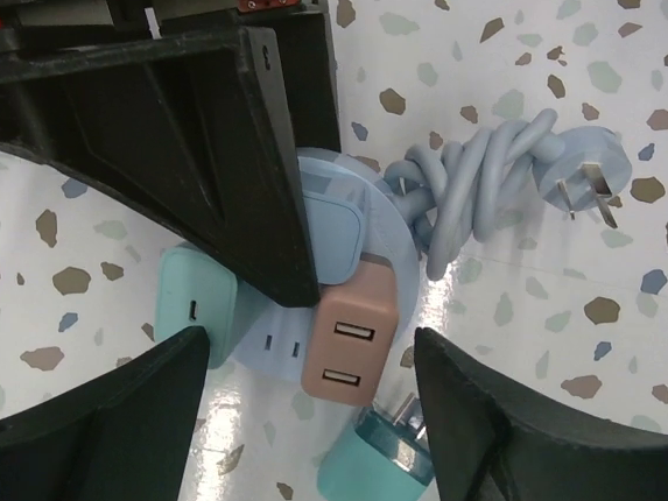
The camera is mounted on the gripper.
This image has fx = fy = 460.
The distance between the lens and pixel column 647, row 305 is 9in.
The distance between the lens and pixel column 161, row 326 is 6in.
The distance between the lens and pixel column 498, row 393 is 4in.
